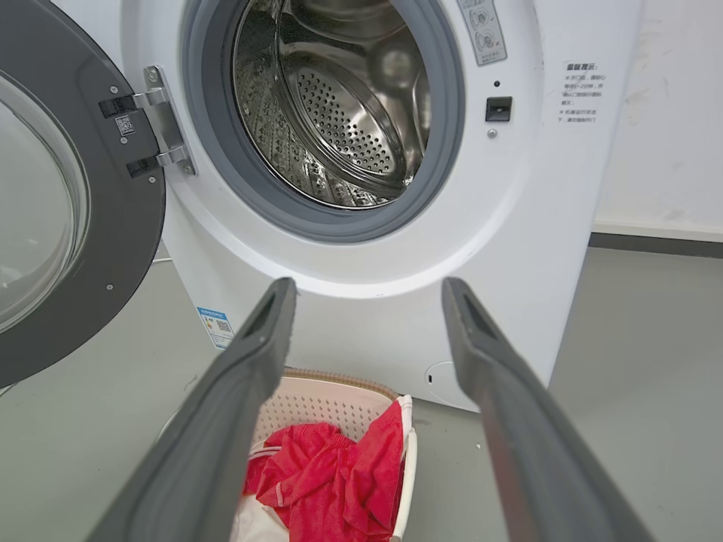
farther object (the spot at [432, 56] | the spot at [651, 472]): The spot at [651, 472].
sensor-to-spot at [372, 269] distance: 51.0cm.
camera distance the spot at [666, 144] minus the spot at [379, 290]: 26.8cm.
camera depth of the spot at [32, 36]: 35.0cm.
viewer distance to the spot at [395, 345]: 56.0cm.
